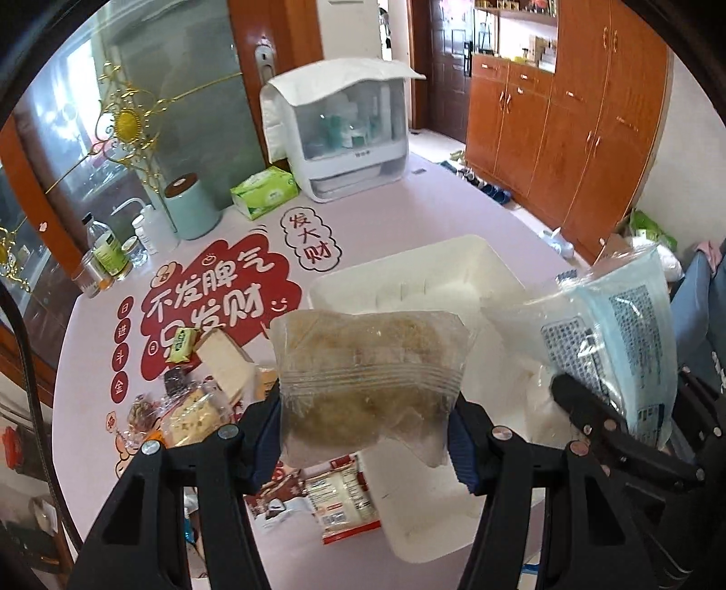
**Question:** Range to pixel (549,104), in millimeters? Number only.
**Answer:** 985

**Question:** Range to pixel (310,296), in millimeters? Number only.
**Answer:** 295

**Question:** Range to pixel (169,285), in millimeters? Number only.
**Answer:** 454

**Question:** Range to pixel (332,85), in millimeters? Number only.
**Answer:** 356

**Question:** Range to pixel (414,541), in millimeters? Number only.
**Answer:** 205

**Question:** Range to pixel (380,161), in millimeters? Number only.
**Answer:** 504

